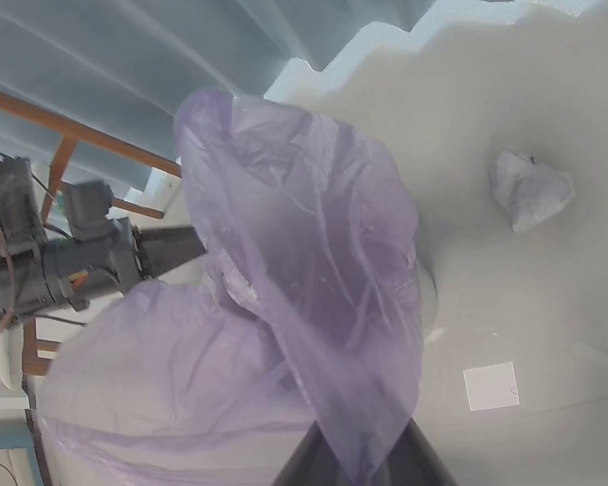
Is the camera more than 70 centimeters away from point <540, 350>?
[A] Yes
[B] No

B

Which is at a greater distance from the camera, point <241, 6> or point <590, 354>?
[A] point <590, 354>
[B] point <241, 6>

B

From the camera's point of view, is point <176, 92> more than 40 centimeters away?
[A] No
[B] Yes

B

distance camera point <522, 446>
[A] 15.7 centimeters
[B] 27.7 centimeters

B

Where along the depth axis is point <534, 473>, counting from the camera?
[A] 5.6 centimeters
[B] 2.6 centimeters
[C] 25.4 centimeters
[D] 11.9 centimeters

C

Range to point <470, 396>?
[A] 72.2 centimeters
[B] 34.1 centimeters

B

